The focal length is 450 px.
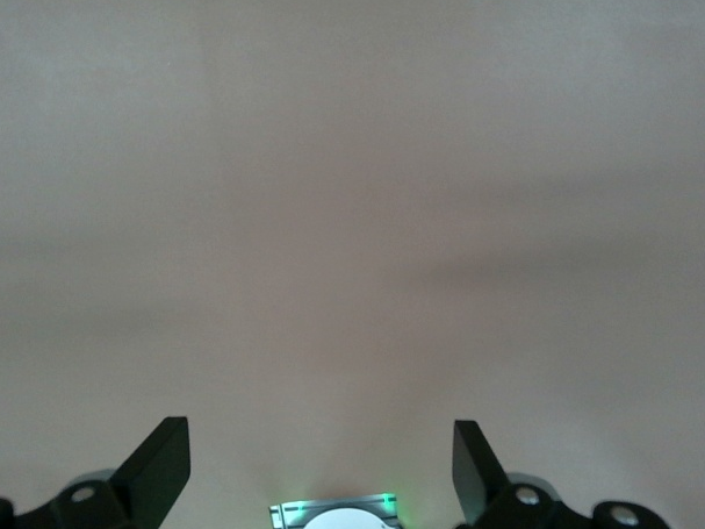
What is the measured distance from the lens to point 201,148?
20.08 inches

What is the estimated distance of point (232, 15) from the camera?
18.41 inches

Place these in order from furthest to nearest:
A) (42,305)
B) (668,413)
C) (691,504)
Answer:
(691,504) > (668,413) > (42,305)

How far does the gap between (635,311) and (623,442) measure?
22.5cm

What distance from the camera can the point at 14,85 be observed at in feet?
1.579

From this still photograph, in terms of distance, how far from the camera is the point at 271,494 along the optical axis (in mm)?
687

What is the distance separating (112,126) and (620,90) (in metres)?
0.578

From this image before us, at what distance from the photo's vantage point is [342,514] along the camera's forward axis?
0.682 meters

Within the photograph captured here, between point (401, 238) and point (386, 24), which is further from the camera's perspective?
point (401, 238)

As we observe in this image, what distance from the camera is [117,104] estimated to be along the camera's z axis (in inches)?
19.35

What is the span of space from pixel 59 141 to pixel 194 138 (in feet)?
0.492

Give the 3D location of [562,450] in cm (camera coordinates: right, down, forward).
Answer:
(32.2, 28.5, 68.1)

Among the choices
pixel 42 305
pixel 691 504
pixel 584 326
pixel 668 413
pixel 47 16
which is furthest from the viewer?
pixel 691 504

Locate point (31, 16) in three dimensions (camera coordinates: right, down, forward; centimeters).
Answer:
(-32.9, -25.4, 46.1)

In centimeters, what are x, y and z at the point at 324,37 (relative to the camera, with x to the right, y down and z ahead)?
(-3.0, -24.2, 47.8)

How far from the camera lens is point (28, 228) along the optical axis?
53.2 centimetres

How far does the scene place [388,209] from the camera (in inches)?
21.41

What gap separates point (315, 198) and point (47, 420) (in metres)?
0.490

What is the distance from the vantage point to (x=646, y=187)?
549 millimetres

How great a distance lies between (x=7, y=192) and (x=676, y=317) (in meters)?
0.867

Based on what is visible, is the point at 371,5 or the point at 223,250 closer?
the point at 371,5

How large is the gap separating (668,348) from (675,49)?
392mm

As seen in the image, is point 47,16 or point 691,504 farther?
point 691,504
